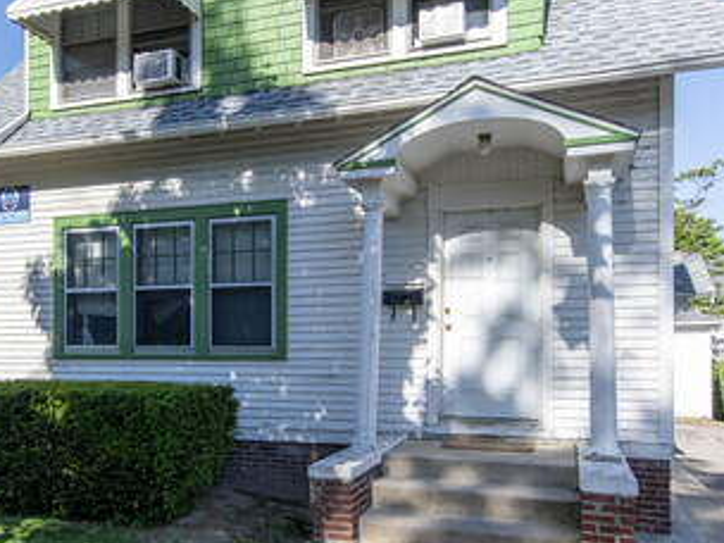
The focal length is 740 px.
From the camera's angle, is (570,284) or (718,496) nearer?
(570,284)

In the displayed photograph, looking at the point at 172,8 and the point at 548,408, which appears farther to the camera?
the point at 172,8

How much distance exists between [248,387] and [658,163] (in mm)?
4745

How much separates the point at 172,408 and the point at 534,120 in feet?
13.3

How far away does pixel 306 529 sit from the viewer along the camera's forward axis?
22.9 ft

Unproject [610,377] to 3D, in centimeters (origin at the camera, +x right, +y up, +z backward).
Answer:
(192, -79, -619)

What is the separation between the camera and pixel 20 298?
30.5 ft

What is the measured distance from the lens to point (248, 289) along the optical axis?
8.42 m

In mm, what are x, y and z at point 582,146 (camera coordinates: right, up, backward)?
(1745, 1027, -6084)

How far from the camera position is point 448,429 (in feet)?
25.0

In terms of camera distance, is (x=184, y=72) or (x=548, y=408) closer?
(x=548, y=408)

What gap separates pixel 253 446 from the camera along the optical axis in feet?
27.1

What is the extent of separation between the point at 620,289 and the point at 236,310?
4021mm

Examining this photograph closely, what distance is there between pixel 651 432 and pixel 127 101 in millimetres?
6757

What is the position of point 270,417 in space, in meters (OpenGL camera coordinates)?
(-1.02, -1.55, -8.22)

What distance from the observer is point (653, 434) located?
708cm

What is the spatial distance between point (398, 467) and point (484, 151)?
9.81 ft

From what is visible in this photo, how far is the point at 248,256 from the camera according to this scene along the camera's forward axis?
8.42 m

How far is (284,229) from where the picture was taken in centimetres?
819

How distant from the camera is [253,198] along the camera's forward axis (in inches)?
327

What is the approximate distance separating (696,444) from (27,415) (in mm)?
12123
